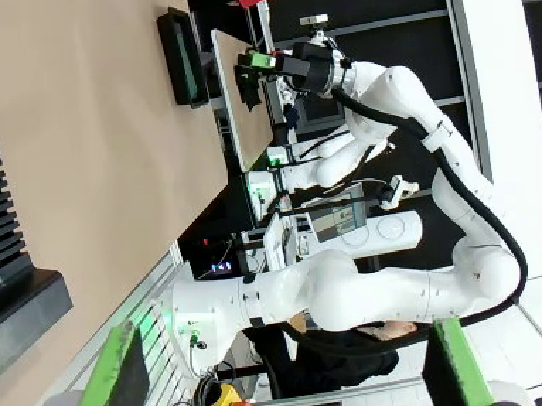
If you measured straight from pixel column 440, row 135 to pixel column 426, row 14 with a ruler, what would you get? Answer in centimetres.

419.0 cm

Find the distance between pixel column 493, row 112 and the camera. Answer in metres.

4.520 m

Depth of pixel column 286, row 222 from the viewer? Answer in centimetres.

269.2 cm

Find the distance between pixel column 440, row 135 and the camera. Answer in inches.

37.1 in

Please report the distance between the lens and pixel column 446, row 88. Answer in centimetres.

478.7 cm

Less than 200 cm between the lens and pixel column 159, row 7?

yes

